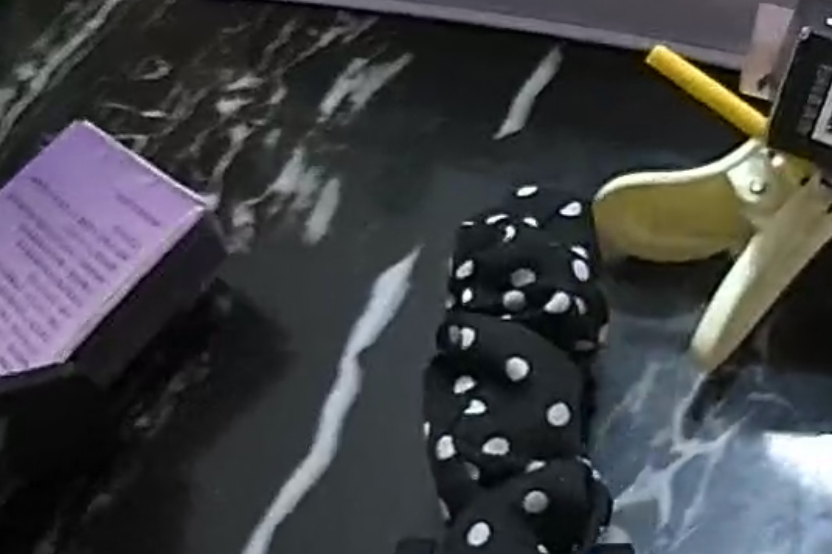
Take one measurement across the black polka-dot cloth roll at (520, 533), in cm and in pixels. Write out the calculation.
Actual size ≈ 2.0 cm
Endpoints: (444, 535), (601, 531)
Apparent size = sqrt((601 - 444)^2 + (535 - 531)^2) = 157 px
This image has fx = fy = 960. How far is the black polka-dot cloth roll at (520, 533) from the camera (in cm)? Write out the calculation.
Distance from the camera = focal length * actual size / apparent size = 960 * 2.0 / 157 = 12.2 cm
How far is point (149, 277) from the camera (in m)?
0.155
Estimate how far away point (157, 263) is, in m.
0.156
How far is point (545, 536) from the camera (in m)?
0.117
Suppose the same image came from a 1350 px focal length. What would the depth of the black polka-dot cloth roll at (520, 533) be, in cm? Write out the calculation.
Distance from the camera = focal length * actual size / apparent size = 1350 * 2.0 / 157 = 17.2 cm
